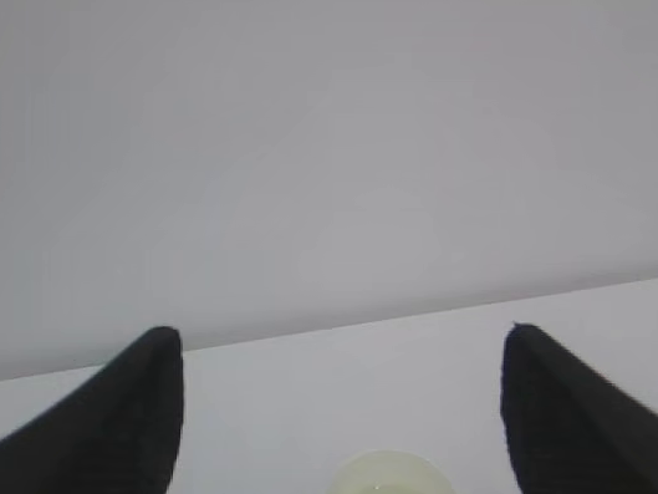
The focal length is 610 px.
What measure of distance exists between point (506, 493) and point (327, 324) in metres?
0.222

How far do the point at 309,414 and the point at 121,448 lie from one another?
386mm

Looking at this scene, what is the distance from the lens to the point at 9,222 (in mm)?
465

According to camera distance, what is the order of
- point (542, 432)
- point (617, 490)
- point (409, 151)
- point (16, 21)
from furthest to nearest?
1. point (409, 151)
2. point (16, 21)
3. point (542, 432)
4. point (617, 490)

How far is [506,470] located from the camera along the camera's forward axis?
406mm

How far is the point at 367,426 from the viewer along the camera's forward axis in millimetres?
446

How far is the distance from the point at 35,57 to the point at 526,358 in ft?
1.308

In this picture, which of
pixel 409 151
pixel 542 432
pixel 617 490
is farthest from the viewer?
pixel 409 151

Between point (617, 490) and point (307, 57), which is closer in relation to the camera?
point (617, 490)

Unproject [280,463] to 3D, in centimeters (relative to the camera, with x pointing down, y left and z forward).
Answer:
(14.5, 3.3, 42.5)

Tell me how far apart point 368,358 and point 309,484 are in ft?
0.408

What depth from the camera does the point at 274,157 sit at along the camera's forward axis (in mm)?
464

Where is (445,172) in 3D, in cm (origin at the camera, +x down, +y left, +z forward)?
(-6.1, -9.5, 49.2)

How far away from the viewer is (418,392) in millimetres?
470

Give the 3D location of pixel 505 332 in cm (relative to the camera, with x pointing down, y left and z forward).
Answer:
(7.2, -14.8, 51.9)

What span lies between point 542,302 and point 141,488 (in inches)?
20.05

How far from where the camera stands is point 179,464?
0.431m

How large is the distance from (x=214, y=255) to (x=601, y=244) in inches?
13.61

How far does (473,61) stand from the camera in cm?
44.1

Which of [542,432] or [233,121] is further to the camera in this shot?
[233,121]

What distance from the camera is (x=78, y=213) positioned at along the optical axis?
0.469 meters

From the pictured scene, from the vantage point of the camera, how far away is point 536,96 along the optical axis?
1.524ft
